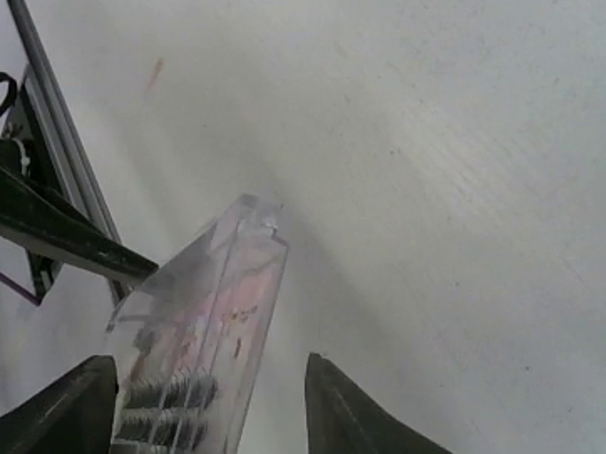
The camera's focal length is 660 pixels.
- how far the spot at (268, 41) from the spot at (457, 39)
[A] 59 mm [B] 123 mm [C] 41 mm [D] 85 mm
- [B] 123 mm
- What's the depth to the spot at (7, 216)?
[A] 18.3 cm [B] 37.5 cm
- [A] 18.3 cm
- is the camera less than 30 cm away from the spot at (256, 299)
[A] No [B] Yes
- [B] Yes
